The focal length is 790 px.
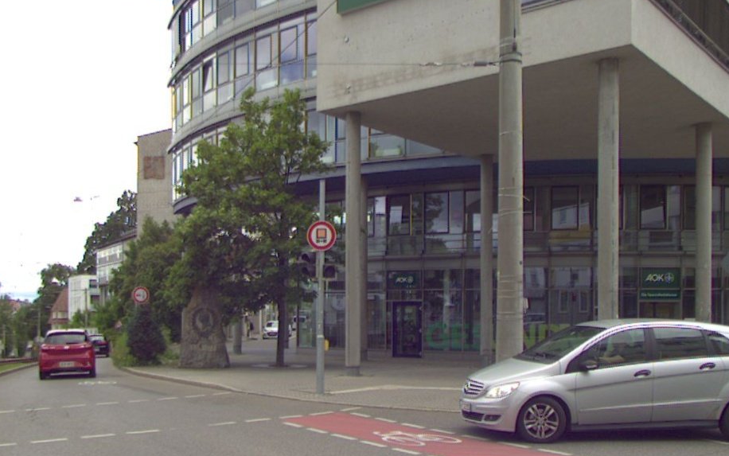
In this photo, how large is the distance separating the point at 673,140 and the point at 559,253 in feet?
20.4

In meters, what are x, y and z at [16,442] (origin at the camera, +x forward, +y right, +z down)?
(9.37, -4.37, 2.57)

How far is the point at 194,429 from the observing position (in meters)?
10.8

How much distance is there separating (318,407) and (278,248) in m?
13.0

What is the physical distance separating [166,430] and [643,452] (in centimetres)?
614

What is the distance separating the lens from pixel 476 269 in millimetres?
32262

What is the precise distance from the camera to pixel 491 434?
35.0 feet

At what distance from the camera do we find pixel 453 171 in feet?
103

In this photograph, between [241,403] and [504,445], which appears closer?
[504,445]

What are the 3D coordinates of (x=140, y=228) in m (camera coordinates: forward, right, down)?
(64.43, -18.59, -0.07)

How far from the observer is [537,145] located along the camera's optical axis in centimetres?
2706

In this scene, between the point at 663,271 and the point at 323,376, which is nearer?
the point at 323,376

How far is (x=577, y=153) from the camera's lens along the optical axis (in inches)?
1130

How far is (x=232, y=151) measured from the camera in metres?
25.5

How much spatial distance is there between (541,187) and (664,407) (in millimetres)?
26272

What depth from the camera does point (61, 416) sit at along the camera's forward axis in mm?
12088

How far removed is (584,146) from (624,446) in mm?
18493

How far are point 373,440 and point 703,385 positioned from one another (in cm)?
442

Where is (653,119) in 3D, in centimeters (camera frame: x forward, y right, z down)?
(2382, 816, -289)

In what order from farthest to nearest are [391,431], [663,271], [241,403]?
1. [663,271]
2. [241,403]
3. [391,431]

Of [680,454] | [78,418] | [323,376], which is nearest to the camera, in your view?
[680,454]

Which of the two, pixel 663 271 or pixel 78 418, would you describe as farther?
pixel 663 271

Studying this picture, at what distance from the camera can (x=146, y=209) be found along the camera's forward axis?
6453 centimetres
